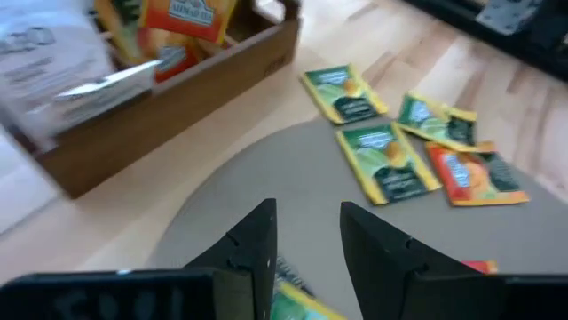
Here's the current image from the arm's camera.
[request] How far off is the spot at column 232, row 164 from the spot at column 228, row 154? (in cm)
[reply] Straight line: 1.1 centimeters.
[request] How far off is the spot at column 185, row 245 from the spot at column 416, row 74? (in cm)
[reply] Straight line: 31.0 centimeters.
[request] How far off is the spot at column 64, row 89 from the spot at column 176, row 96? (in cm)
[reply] Straight line: 6.5 centimeters.
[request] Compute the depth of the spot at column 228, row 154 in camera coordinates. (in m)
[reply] 0.231 meters.
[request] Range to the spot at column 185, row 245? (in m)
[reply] It's 0.185 meters away.
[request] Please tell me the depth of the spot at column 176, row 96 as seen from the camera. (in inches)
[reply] That's 8.1 inches.
